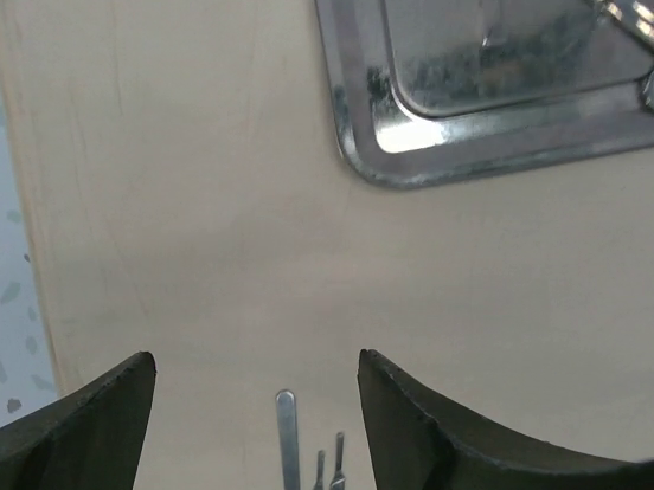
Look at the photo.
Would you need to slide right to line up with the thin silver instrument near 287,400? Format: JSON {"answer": true}
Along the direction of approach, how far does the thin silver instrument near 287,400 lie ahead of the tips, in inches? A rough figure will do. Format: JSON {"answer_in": 2}
